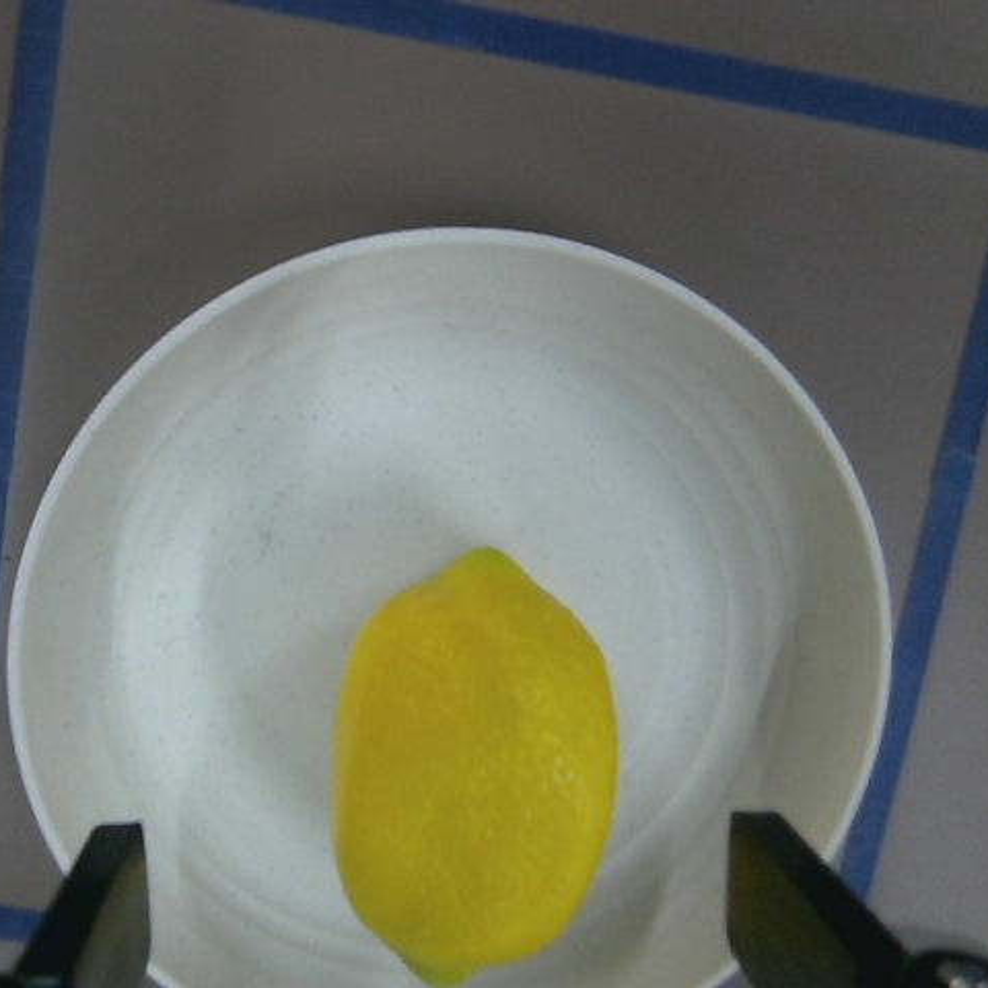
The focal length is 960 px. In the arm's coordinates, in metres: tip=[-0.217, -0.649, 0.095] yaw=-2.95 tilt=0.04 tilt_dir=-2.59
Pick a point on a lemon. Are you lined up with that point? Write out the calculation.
Lemon: pixel (474, 760)
Where the gripper would land: (416, 779)
Gap right in the picture ≈ 0.011 m
Gap up in the picture ≈ 0.004 m
Picture right, in the arm's axes = (cos(yaw), sin(yaw)) = (cos(-2.95), sin(-2.95)) = (-0.982, -0.190)
Picture up, in the arm's axes = (-sin(yaw), cos(yaw)) = (0.190, -0.982)
Move = gap right · picture right + gap up · picture up = 0.011 · (-0.982, -0.190) + 0.004 · (0.190, -0.982) = (-0.010, -0.006) m
Goal = tip + move = (-0.217, -0.649) + (-0.010, -0.006) = (-0.227, -0.655) m
Distance to move = √((-0.010)² + (-0.006)²) = 0.012 m
Lined up (within 0.02 m)? 0.012 < 0.02, so yes
